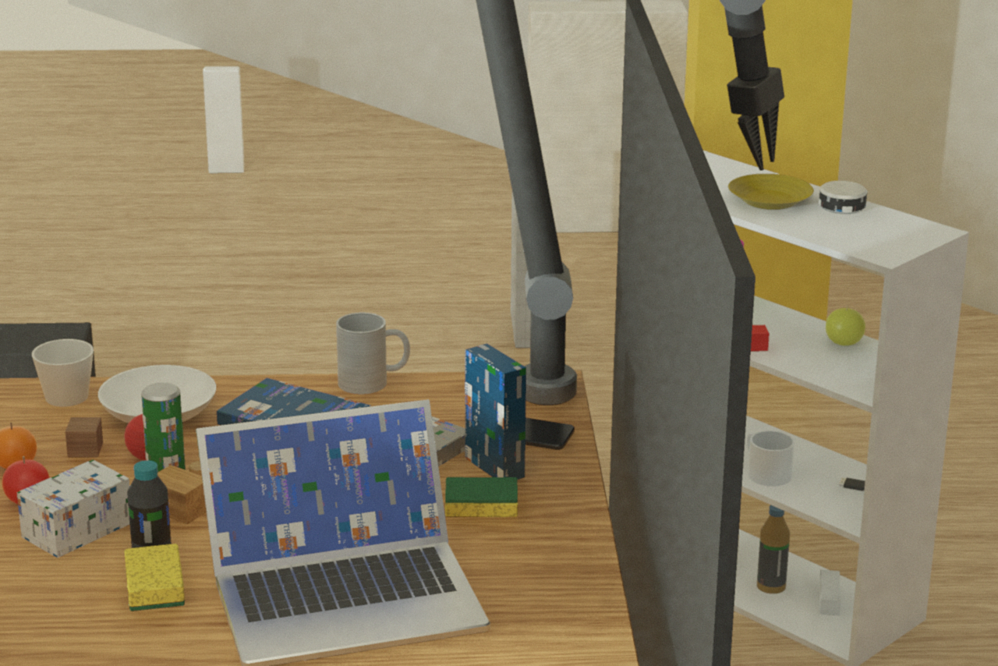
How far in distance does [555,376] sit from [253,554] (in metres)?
0.639

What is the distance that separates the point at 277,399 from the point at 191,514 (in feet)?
1.088

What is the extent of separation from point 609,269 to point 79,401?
8.525 feet

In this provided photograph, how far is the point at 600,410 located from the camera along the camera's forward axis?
15.279 feet

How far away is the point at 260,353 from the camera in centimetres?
492.4

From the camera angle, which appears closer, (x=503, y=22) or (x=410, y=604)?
(x=410, y=604)

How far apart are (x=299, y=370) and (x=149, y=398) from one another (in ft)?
6.913

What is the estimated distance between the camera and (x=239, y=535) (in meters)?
2.561

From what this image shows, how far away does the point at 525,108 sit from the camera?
2840 millimetres

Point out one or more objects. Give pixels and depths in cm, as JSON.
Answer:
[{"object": "can", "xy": [163, 425], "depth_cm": 274.7}, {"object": "bottle", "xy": [148, 508], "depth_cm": 258.4}]

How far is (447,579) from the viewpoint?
254.2 centimetres

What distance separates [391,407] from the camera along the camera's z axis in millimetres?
2628

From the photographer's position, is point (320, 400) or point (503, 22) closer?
point (503, 22)

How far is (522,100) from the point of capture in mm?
2834

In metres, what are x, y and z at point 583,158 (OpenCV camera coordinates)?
(0.234, -0.482, 5.565)

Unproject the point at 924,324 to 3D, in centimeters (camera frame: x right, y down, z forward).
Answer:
(74.2, -1.4, 351.1)

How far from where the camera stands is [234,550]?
100.68 inches

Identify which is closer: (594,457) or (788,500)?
(594,457)
